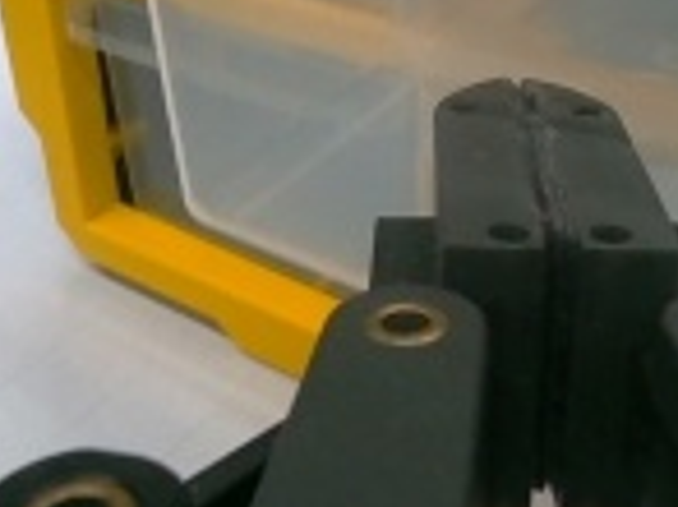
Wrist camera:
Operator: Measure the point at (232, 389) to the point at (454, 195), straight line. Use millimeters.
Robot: 225
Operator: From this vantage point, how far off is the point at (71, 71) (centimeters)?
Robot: 30
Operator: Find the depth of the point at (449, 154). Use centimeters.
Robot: 10
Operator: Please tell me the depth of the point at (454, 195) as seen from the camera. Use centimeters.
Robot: 9
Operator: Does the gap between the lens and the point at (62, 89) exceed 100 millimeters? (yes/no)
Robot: yes
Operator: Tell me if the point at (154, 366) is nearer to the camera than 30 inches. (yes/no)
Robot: yes
